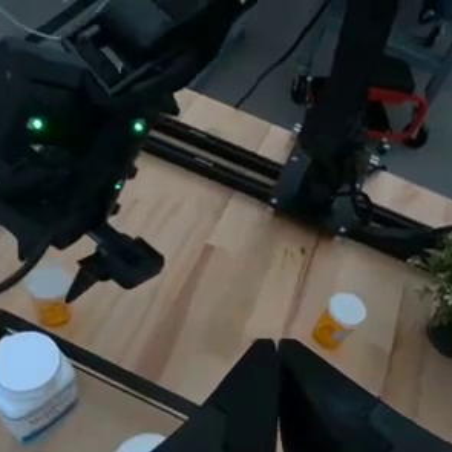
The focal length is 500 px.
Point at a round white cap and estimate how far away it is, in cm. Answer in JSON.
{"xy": [26, 359], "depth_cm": 29.8}
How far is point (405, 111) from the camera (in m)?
2.299
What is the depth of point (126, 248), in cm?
42.7
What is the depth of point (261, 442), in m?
0.063
